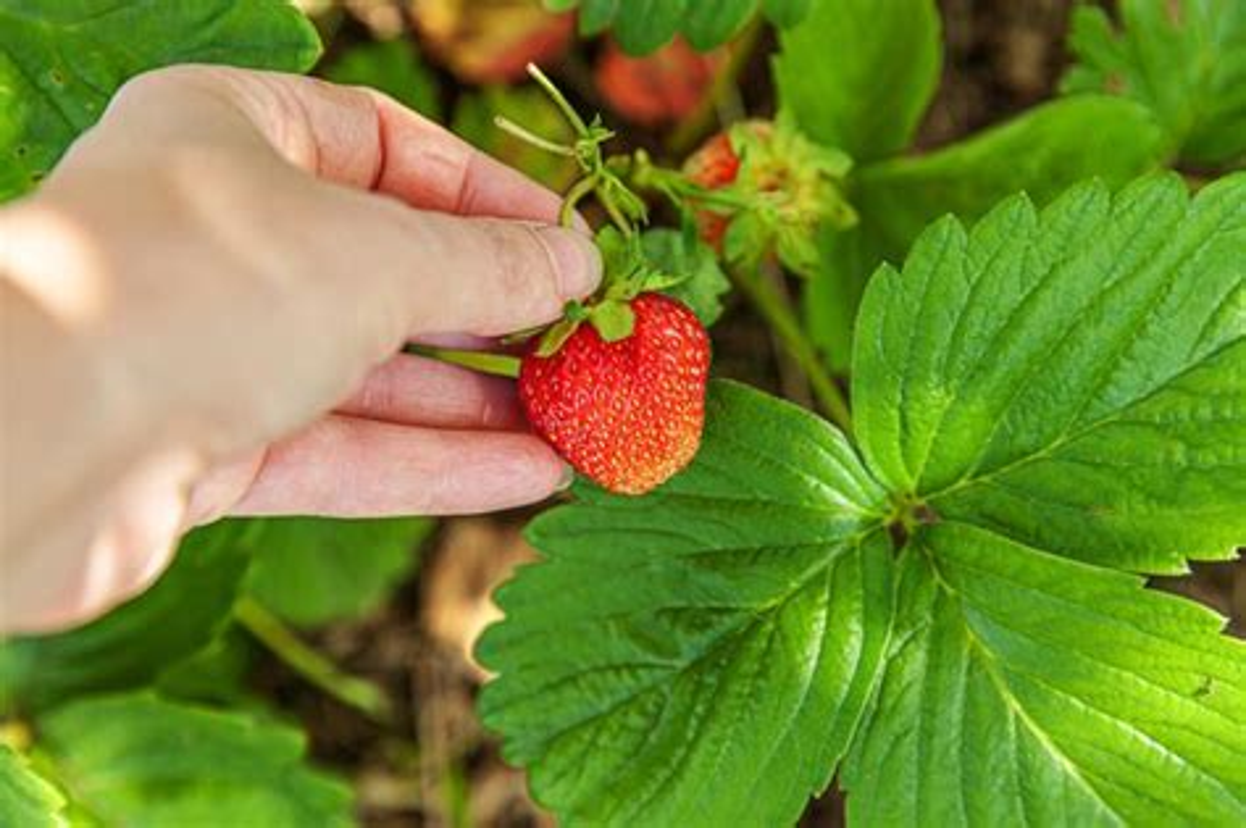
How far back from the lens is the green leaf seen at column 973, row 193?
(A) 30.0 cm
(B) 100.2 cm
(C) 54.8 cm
(C) 54.8 cm
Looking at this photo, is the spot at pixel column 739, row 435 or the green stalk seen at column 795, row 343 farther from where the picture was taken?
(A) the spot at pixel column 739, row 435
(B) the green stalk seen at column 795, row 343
(B) the green stalk seen at column 795, row 343
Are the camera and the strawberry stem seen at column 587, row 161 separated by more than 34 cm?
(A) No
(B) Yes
(B) Yes
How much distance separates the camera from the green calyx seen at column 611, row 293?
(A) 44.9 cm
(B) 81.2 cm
(A) 44.9 cm
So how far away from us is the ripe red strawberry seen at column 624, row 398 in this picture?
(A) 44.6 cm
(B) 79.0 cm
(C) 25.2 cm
(A) 44.6 cm
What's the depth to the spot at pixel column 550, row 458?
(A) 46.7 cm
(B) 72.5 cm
(A) 46.7 cm
